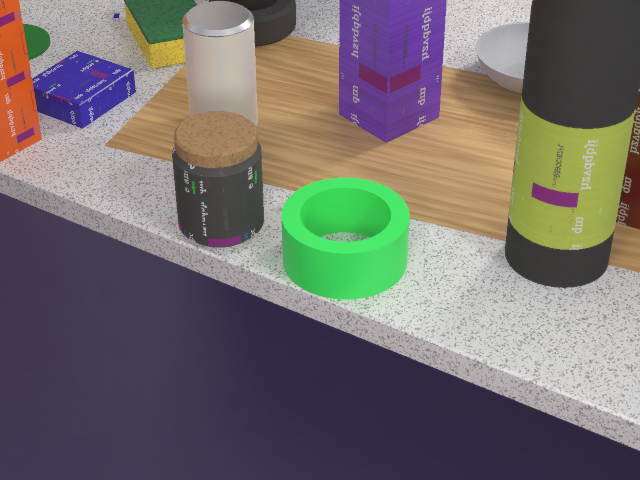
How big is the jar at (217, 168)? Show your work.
Actual size ~ 11.6 cm
Endpoints: (215, 111), (220, 247)
Apparent size = sqrt((220 - 215)**2 + (247 - 111)**2) = 136 px
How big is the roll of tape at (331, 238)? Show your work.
Actual size ~ 10.3 cm
Endpoints: (282, 238), (408, 238)
Apparent size = 408 - 282 = 126 px
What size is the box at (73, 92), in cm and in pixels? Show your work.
Actual size ~ 9.2 cm
Endpoints: (42, 113), (118, 65)
Apparent size = sqrt((118 - 42)**2 + (113 - 65)**2) = 90 px
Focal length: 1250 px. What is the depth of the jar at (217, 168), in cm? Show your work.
Depth = focal length * actual size / apparent size = 1250 * 11.6 / 136 = 106.6 cm
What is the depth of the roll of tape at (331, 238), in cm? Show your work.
Depth = focal length * actual size / apparent size = 1250 * 10.3 / 126 = 102.2 cm
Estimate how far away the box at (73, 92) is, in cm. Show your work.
Depth = focal length * actual size / apparent size = 1250 * 9.2 / 90 = 127.8 cm
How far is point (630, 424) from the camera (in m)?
0.921
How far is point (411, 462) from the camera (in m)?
1.906
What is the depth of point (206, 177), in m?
1.031
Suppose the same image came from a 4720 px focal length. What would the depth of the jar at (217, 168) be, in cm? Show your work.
Depth = focal length * actual size / apparent size = 4720 * 11.6 / 136 = 402.6 cm
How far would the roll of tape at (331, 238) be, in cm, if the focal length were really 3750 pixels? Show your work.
Depth = focal length * actual size / apparent size = 3750 * 10.3 / 126 = 306.5 cm
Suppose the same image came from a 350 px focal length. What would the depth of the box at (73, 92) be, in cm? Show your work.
Depth = focal length * actual size / apparent size = 350 * 9.2 / 90 = 35.8 cm
